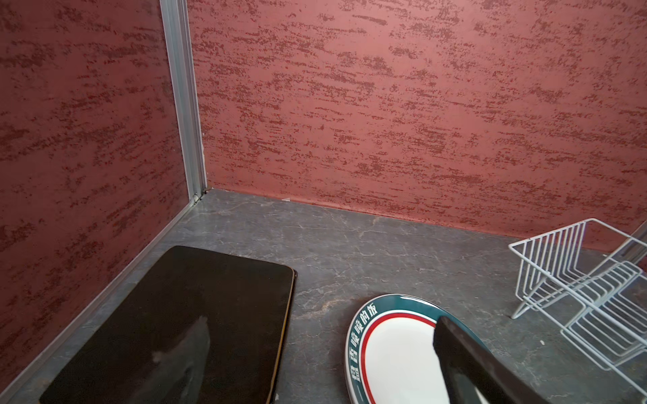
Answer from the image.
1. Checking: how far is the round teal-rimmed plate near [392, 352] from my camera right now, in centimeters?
30.6 cm.
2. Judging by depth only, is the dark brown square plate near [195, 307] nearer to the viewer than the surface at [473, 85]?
Yes.
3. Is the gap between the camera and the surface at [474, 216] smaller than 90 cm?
Yes.
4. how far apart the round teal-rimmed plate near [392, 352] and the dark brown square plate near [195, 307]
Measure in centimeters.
26.6 cm.
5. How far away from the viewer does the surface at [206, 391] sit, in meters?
0.233 m.
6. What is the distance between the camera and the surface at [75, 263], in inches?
12.6 in.
